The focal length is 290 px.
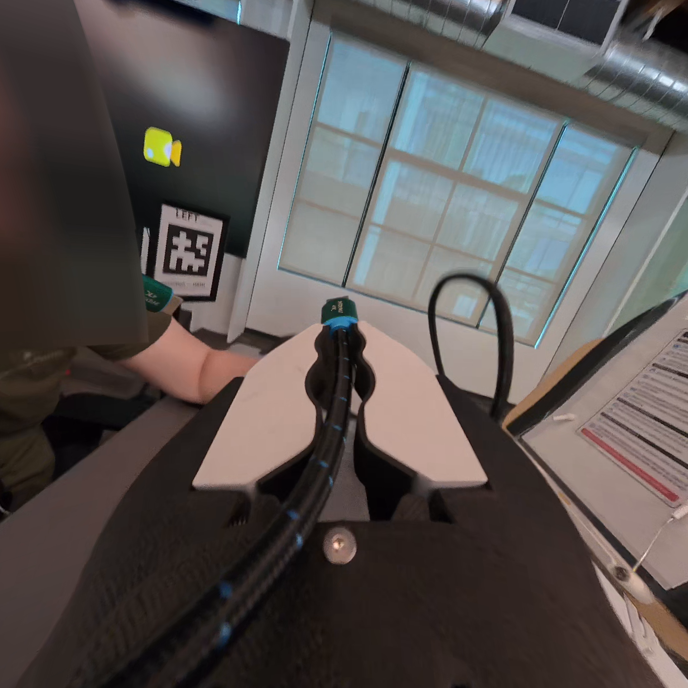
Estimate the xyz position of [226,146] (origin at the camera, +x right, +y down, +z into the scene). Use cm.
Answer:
(-55.2, -92.6, 135.5)

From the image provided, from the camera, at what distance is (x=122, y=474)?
14.44 inches

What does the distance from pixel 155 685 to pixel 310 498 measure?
0.031 m

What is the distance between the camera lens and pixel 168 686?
0.037m

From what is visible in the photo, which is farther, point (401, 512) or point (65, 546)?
point (65, 546)

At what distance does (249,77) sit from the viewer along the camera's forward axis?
1.279 metres

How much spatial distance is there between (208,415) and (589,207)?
3996mm

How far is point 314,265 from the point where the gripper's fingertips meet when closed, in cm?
300.2

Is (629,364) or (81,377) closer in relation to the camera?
(629,364)

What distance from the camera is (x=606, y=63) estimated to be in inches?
74.57

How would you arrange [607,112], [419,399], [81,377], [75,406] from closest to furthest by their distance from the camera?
[419,399], [75,406], [81,377], [607,112]

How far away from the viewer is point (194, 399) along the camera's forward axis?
1.738 feet

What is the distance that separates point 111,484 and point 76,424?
1.091 feet

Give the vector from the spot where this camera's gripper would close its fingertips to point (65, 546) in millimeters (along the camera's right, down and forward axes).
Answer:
(-270, 204, 135)

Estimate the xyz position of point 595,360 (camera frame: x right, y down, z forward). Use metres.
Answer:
(0.376, 0.024, 0.432)

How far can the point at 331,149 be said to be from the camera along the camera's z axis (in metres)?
2.736

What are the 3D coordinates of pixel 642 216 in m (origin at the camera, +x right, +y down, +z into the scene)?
(2.774, -1.188, 2.684)

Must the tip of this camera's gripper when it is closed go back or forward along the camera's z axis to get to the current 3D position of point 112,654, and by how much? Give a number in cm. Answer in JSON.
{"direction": "back", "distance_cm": 10.6}

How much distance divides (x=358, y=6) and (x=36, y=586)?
3611 millimetres

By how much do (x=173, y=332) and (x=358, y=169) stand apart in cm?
286.2

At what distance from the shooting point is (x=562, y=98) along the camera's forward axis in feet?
8.353

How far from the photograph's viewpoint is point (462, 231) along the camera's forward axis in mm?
2942

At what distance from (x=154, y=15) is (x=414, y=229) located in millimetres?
2299

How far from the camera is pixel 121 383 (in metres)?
1.750

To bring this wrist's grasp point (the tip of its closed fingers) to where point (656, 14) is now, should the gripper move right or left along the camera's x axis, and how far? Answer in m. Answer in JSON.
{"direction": "right", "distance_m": 2.074}

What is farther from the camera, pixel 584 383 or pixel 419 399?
pixel 584 383

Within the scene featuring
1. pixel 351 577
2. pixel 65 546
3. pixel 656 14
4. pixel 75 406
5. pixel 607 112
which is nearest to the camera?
pixel 351 577
